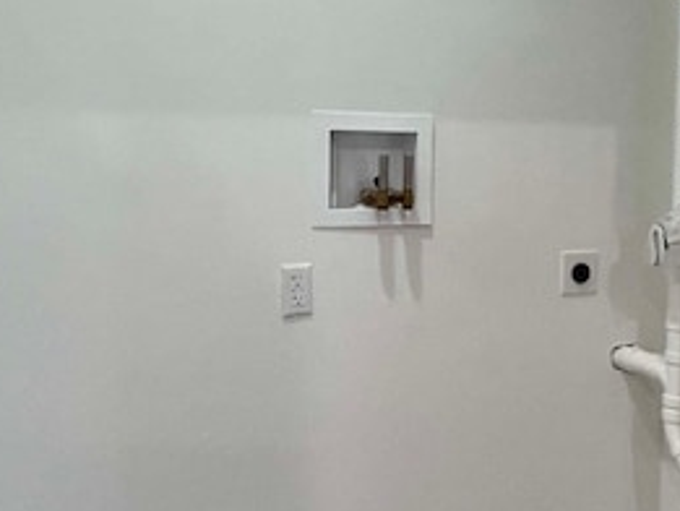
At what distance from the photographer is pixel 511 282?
201 cm

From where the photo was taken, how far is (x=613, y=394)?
7.05 ft

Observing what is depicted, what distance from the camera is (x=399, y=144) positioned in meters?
1.89

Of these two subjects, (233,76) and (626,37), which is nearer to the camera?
(233,76)

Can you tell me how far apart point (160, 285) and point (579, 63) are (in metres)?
1.16

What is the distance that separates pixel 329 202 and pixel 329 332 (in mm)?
298

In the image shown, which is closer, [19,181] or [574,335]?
[19,181]

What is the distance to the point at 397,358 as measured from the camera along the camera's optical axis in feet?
6.34

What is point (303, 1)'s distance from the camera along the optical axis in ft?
5.77

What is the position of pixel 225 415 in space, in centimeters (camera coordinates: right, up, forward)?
(-24, -35, 180)

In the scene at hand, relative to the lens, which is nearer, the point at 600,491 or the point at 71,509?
the point at 71,509

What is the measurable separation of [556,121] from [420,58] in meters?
0.40

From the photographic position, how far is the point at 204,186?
5.68 ft

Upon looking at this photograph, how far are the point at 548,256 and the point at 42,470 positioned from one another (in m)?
1.25

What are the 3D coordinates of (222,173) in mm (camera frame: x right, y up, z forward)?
(-239, 173, 1740)

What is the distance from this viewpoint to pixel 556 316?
2069 mm

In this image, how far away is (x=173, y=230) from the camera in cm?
172

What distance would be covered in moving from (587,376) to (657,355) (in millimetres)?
193

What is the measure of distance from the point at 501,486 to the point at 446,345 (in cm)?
42

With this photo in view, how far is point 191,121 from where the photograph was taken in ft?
5.61

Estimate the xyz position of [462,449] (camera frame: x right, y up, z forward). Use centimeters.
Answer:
(31, -49, 202)
